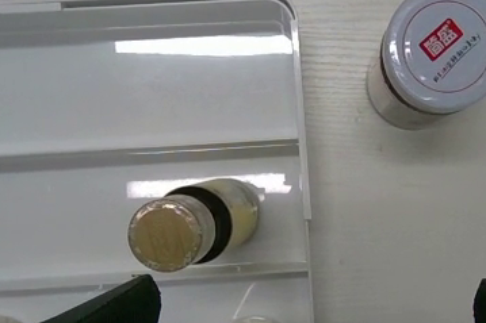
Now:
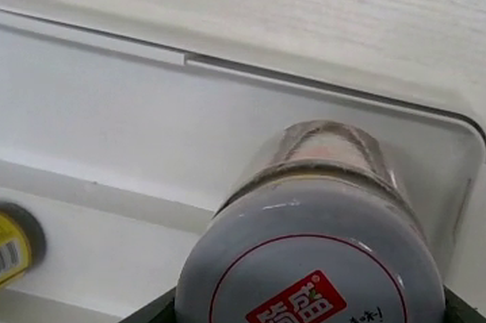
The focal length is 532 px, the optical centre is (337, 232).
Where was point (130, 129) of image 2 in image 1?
[33, 102]
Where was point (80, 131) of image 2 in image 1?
out of view
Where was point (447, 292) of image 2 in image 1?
on the gripper
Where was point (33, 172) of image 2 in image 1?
out of view
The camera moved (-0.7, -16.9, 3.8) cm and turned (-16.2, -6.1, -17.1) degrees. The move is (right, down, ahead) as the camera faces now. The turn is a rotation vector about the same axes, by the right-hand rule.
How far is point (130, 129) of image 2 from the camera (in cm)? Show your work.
Same point in image 1: (33, 102)
Lens distortion: small
Without the rotation = (33, 102) rotated by (16.2, 6.1, 17.1) degrees = (145, -148)
Shift in y = -148 - 129 = -277 px
Pixels from centre = -148 - 232 = -380 px
Depth = (focal length * move down - pixels from centre * move ahead) / shift = (532 * (-16.9) - (-380) * 3.8) / (-277) = (-8990.8 - (-1444)) / (-277) = -7546.8 / (-277) = 27.2 cm
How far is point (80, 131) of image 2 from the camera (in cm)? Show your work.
Same point in image 1: out of view, so can't triangulate
Depth ≈ 27.4 cm
